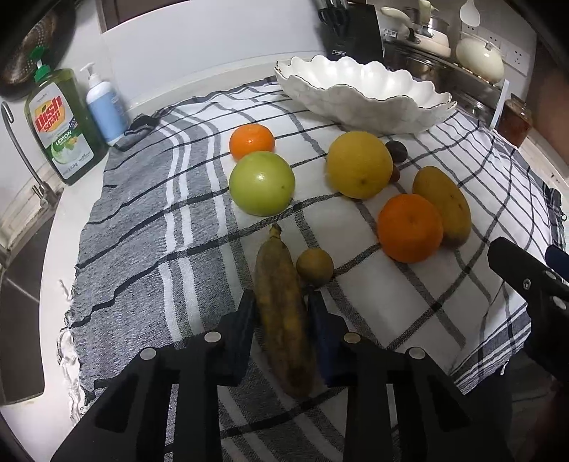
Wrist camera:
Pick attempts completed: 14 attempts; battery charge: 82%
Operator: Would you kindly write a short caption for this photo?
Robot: Assorted fruit rests on a striped cloth in a kitchen, with black gripper fingers in the foreground.
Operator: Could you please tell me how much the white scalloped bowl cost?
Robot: I'm sorry, but the photo can't tell me what the bowl cost.
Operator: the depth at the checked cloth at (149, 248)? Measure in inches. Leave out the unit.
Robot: 6.2
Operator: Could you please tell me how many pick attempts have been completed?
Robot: 14 attempts
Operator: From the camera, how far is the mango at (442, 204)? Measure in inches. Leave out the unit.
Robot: 5.3
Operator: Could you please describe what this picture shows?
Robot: The picture shows a kitchen counter with a dark and white patterned cloth holding a green apple, orange and yellow round fruits, a long browned fruit and a white scalloped bowl, with bottles by a sink on the left and black gripper parts in front.
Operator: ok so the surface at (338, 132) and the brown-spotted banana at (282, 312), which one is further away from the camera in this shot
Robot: surface at (338, 132)
